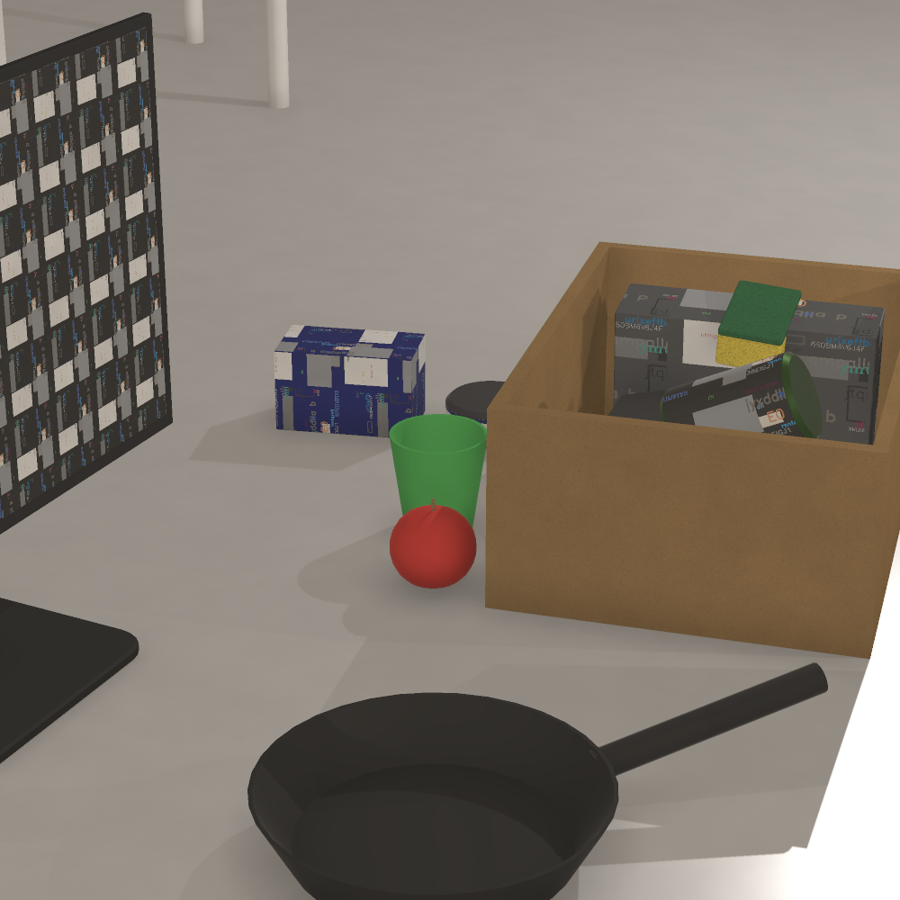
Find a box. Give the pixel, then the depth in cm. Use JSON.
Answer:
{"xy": [348, 380], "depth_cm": 209.1}

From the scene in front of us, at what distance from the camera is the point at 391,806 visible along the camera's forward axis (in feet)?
5.061

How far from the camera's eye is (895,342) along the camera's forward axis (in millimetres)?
2039

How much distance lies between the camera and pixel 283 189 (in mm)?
2782

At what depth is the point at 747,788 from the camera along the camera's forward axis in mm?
1571

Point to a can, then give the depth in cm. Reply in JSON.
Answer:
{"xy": [751, 399], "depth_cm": 177.6}

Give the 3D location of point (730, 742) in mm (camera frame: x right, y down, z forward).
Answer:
(198, 206, 1626)

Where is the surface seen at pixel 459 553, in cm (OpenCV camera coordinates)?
(0.7, 8.1, 180.7)

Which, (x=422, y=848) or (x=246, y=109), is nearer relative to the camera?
(x=422, y=848)

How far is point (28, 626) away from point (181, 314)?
0.696m

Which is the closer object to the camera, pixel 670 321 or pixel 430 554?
pixel 430 554

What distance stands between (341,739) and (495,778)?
4.28 inches

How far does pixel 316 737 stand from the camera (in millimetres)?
1564

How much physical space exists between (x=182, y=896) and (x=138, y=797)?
121 millimetres

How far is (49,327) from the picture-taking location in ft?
5.544

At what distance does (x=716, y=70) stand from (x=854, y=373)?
142.7cm

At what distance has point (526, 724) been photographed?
5.176 ft

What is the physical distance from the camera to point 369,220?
2.677m

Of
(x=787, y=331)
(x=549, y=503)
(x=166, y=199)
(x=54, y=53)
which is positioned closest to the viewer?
(x=54, y=53)
